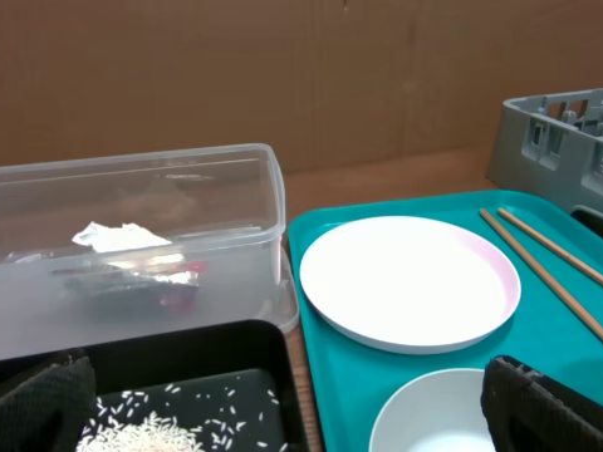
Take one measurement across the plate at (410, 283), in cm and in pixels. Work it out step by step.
Physical size ≈ 18.1 cm
Edges: (302, 285), (519, 285)
Apparent size = 519 − 302 = 217 px
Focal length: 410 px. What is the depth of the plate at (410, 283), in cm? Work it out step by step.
Depth = focal length × physical size / apparent size = 410 × 18.1 / 217 = 34.2 cm
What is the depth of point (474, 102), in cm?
64.1
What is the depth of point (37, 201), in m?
0.424
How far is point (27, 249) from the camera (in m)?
0.448
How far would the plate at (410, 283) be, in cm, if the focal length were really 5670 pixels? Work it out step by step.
Depth = focal length × physical size / apparent size = 5670 × 18.1 / 217 = 472.9 cm
